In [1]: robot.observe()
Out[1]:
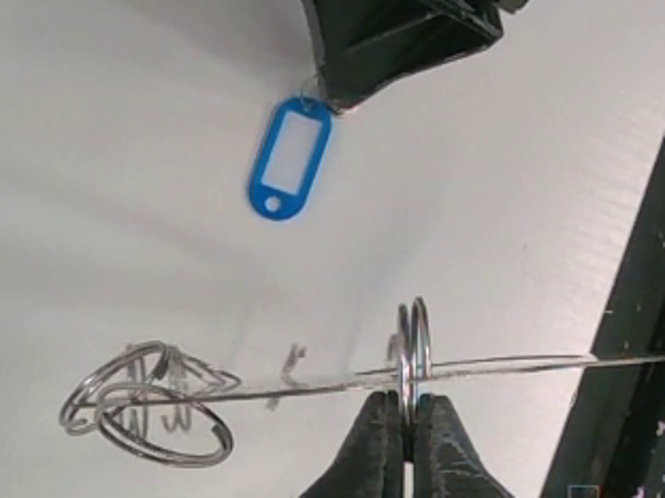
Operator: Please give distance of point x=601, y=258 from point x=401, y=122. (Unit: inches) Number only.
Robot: 3.8
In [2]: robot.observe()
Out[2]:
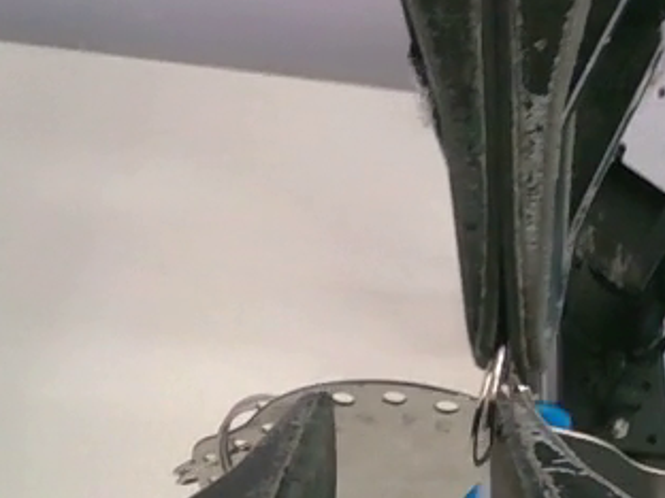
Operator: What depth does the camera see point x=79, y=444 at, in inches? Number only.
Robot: 21.8
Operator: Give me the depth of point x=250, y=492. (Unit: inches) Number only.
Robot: 4.0
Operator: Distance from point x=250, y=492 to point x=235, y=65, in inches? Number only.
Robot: 32.1
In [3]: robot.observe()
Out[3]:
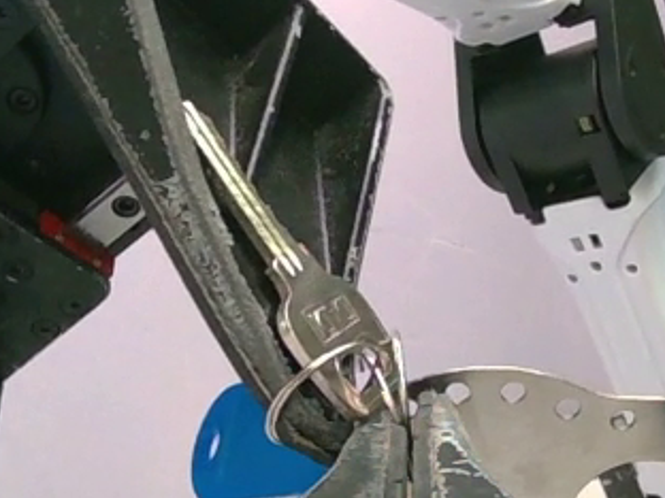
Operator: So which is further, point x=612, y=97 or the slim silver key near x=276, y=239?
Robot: point x=612, y=97
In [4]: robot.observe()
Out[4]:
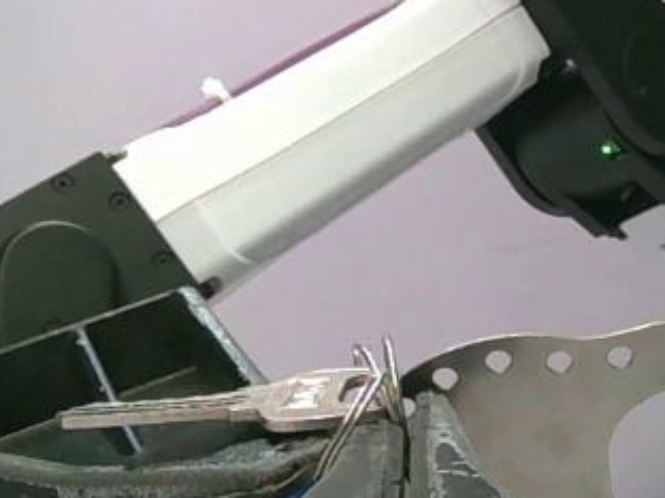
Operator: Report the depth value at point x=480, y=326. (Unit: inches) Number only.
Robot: 32.5
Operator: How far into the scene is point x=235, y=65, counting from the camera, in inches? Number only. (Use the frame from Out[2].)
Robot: 35.0
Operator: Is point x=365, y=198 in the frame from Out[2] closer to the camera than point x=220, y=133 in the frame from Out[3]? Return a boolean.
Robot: false
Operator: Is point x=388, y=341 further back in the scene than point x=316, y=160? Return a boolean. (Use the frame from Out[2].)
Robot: false
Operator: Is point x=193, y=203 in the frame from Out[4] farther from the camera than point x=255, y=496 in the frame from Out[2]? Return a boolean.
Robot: true
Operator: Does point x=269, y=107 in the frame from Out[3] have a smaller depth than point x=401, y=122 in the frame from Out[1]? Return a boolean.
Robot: true
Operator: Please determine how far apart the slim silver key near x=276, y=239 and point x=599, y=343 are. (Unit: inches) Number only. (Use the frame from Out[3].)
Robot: 14.7
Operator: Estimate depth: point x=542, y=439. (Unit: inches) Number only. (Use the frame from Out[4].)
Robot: 6.1
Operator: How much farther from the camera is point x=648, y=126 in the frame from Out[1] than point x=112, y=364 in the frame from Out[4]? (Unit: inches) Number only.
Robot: 7.2
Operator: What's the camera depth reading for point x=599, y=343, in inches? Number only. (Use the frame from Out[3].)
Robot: 18.8
